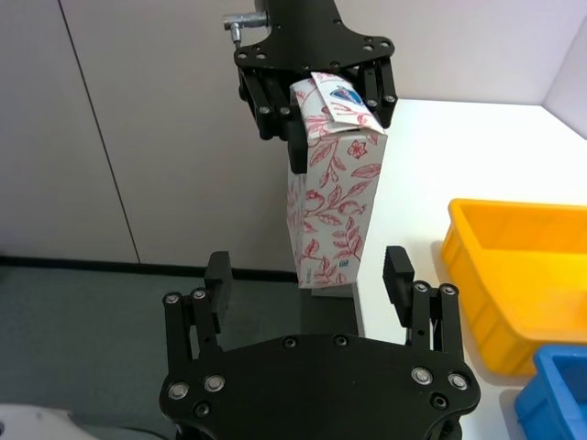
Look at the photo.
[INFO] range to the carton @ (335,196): 17 centimetres
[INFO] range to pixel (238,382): 11 centimetres
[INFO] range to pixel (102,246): 113 centimetres
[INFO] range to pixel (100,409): 87 centimetres
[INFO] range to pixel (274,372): 11 centimetres
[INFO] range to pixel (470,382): 11 centimetres
